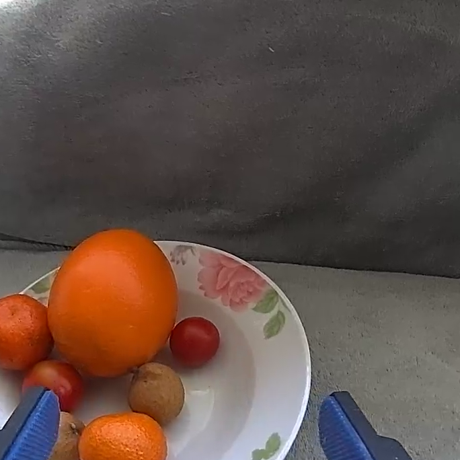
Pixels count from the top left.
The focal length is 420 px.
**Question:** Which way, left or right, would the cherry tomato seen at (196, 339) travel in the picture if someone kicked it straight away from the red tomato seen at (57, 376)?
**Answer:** Right

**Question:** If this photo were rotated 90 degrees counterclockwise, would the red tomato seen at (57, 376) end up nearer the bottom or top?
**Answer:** Bottom

